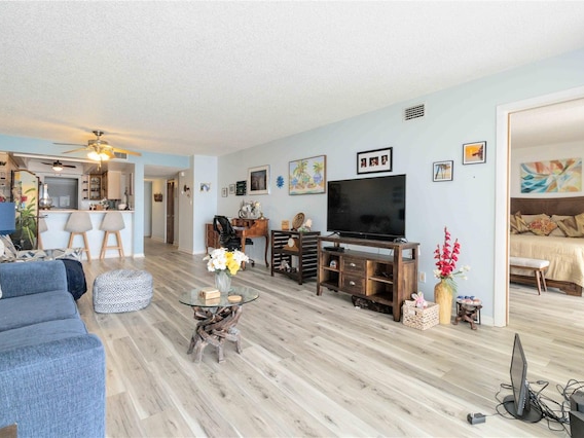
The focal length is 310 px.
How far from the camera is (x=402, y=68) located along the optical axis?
109 inches

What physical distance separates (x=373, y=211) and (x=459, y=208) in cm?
86

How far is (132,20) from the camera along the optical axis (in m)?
2.06

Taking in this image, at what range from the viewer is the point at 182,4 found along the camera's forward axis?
190cm

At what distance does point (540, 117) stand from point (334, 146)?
2745 mm

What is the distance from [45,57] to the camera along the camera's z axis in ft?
8.46

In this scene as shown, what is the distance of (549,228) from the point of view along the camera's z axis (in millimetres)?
5348

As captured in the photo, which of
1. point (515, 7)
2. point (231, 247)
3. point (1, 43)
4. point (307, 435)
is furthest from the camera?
point (231, 247)

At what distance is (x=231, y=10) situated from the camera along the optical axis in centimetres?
196

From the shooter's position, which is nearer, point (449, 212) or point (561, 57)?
point (561, 57)

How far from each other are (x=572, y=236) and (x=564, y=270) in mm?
1489

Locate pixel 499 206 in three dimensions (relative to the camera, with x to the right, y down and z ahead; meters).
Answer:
(1.92, -0.12, 2.85)

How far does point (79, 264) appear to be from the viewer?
11.8ft

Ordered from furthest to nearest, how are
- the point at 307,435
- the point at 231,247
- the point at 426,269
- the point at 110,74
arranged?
the point at 231,247, the point at 426,269, the point at 110,74, the point at 307,435

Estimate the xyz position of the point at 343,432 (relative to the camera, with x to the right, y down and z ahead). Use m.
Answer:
(0.26, 1.05, 1.52)

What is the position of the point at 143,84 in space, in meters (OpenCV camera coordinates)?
(-1.50, -1.36, 3.14)

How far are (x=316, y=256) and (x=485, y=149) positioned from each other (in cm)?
267

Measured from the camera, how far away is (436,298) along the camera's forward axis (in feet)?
10.0

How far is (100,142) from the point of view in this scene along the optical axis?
501 cm

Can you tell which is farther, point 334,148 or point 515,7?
point 334,148

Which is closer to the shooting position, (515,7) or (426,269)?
(515,7)

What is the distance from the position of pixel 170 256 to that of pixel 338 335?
205 inches

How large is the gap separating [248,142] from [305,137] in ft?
4.54
